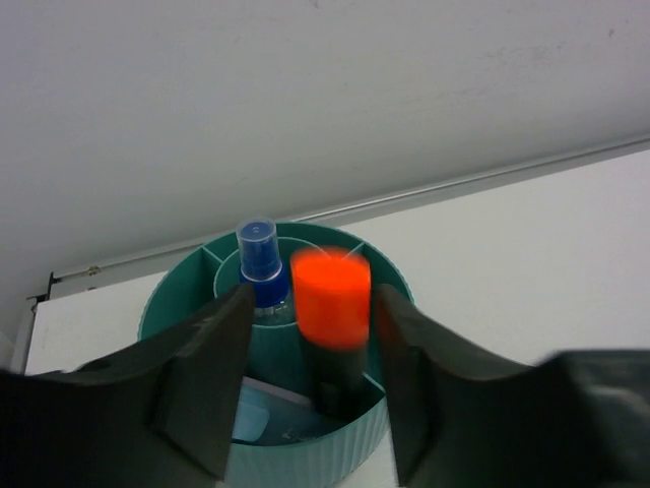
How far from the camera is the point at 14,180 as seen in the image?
34.7 centimetres

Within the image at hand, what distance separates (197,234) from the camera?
0.447 meters

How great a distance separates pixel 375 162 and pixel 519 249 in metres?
0.192

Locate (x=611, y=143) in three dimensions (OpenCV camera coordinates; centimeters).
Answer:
(43.6, -16.2, 60.1)

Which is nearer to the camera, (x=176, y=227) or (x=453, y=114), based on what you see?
(x=176, y=227)

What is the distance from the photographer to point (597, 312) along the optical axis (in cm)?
33.3

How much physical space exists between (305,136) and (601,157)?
43.8cm

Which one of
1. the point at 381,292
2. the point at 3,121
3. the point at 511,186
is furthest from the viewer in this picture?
the point at 511,186

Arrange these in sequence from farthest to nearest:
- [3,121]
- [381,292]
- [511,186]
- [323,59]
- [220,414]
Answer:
[511,186] > [323,59] > [3,121] > [381,292] > [220,414]

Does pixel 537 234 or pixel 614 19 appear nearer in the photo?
pixel 537 234

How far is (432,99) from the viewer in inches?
17.98

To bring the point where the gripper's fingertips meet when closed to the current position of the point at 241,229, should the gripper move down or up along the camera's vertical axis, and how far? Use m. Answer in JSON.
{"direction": "up", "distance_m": 0.025}

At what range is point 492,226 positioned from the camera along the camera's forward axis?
41.8 centimetres

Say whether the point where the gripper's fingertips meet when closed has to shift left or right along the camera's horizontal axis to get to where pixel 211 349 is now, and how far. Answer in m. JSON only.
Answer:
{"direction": "left", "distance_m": 0.022}

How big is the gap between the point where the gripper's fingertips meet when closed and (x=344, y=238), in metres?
0.113

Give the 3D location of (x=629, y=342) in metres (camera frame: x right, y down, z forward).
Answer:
(0.238, 0.073, 0.310)

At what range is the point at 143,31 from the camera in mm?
317

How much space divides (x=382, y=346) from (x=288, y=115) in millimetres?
337

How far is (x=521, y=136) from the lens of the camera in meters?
0.544

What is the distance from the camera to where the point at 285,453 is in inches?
6.60

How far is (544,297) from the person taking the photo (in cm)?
34.5

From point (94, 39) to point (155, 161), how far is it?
0.110m

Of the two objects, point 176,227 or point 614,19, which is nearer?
point 176,227

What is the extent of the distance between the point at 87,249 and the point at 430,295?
346 mm

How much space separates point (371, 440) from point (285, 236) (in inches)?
5.44

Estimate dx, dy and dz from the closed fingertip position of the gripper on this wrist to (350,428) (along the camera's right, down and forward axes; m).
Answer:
(0.016, 0.061, 0.022)

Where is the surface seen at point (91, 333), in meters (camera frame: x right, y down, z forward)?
(-0.190, 0.068, 0.317)
